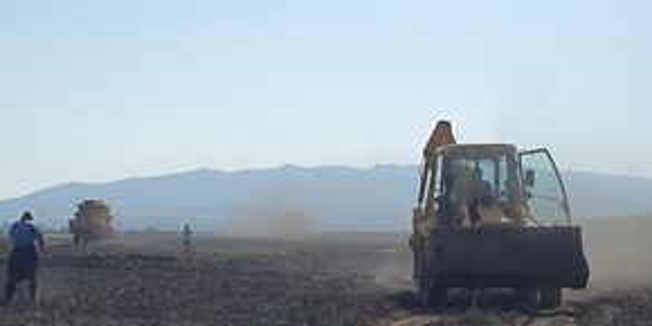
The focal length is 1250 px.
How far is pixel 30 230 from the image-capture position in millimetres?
22353

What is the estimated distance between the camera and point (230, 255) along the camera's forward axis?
5113 cm

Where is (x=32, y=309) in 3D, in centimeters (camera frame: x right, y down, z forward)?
(-508, 253, 2121)

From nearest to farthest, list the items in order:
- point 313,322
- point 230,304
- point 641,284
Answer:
point 313,322
point 230,304
point 641,284

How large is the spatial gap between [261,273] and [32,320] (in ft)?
54.2

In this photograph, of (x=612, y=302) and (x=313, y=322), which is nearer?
(x=313, y=322)

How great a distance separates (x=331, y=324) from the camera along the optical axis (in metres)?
19.0

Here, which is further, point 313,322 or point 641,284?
point 641,284

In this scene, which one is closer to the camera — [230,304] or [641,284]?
[230,304]

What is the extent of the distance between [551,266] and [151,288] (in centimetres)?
970

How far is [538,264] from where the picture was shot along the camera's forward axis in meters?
21.5

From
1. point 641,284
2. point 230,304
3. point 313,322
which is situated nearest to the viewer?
point 313,322

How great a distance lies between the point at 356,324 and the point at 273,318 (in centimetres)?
164

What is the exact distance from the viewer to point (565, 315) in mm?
20815

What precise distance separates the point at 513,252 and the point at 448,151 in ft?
9.97

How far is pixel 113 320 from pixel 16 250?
3.95 metres

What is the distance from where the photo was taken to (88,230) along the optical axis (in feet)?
220

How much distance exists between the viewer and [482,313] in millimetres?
20475

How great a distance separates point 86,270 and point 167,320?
16632 mm

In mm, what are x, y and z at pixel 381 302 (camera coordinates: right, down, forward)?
(1028, 2616, 23492)

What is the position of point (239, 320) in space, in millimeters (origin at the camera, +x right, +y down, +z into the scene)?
(-1368, 2498, 19685)

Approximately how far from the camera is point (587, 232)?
46655mm

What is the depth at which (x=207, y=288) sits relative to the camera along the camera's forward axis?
27519mm
